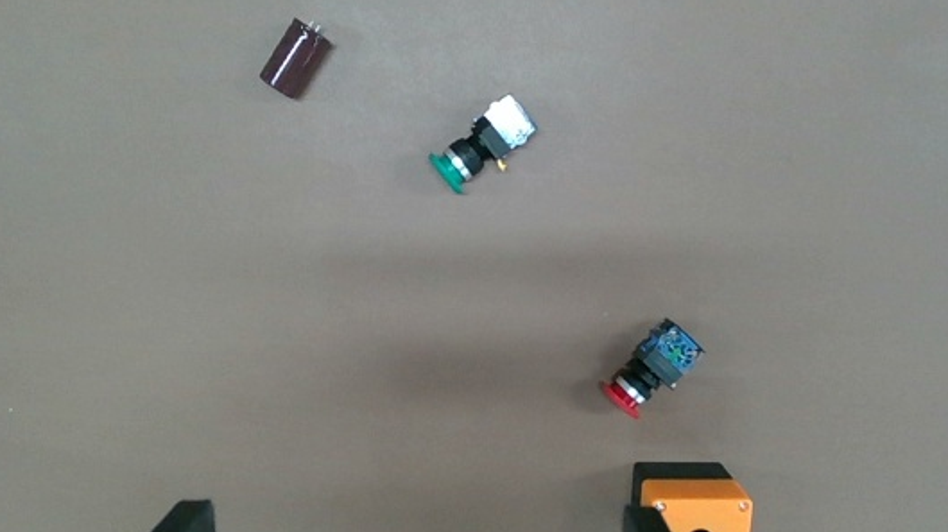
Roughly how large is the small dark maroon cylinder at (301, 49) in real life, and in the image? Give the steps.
Physical size ≈ 5.2 cm
Edges: (278, 88), (315, 27)
Size in the image = √((315 - 278)² + (88 - 27)²) = 71 px
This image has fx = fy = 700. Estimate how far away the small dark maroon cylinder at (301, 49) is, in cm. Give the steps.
Depth = focal length × physical size / size in the image = 700 × 5.2 / 71 = 51.3 cm
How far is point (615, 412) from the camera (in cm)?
57.5
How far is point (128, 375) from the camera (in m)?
0.57
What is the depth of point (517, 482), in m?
0.59
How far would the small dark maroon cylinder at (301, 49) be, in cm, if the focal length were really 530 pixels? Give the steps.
Depth = focal length × physical size / size in the image = 530 × 5.2 / 71 = 38.8 cm
